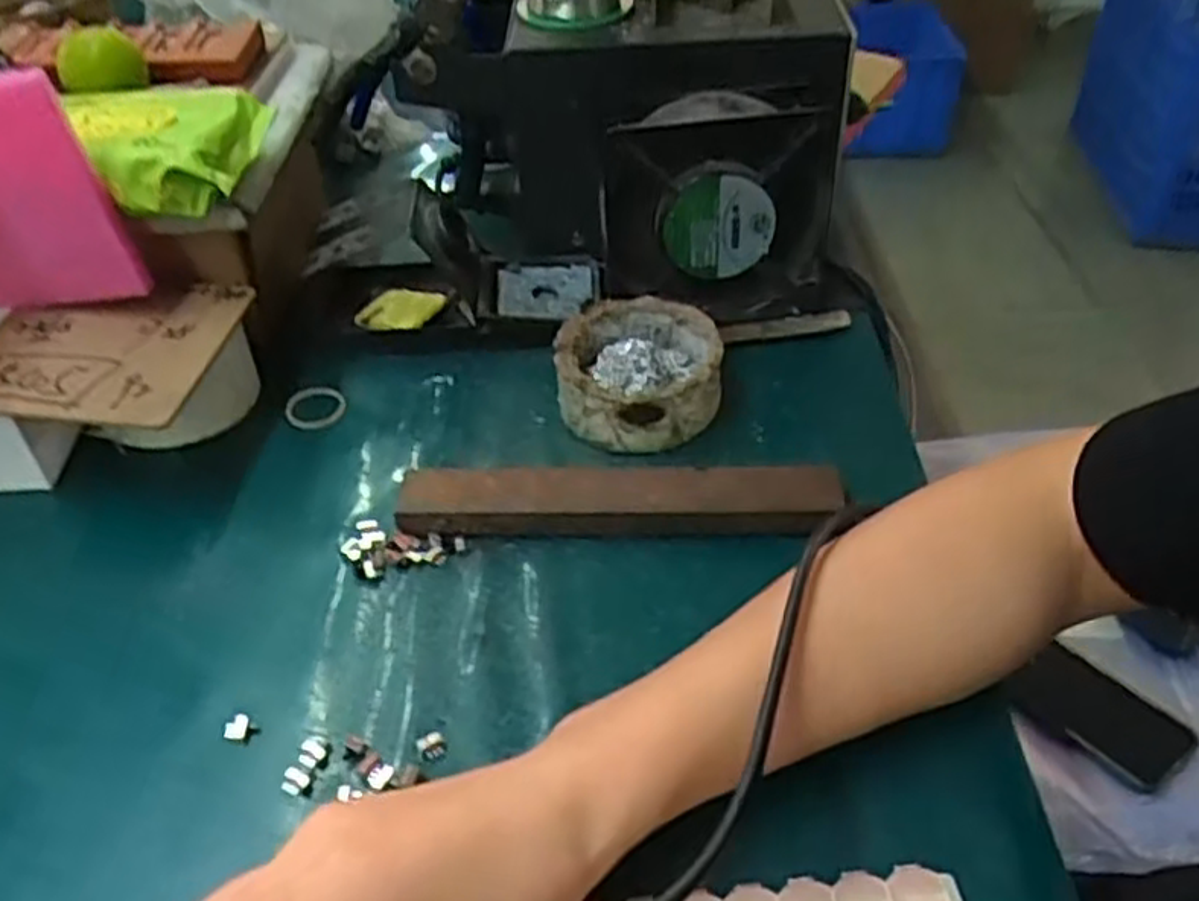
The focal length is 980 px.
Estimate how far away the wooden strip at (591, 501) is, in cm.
44.0
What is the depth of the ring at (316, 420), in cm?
51.8
